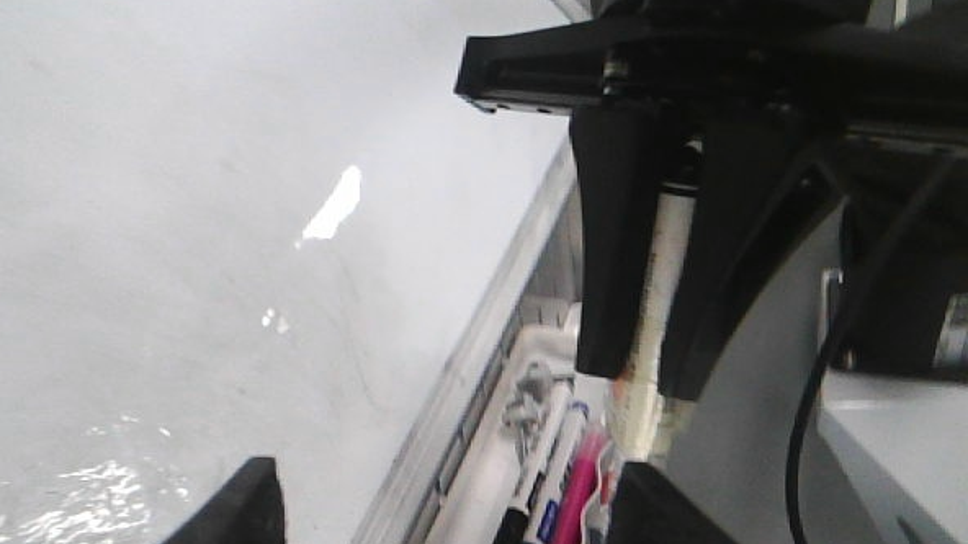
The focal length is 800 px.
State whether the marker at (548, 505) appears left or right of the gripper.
right
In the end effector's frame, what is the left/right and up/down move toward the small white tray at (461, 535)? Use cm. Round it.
right: 1, down: 24
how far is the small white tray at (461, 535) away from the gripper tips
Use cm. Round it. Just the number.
40
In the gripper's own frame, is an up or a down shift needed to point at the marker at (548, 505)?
down
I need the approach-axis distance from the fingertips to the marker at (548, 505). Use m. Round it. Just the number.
0.32
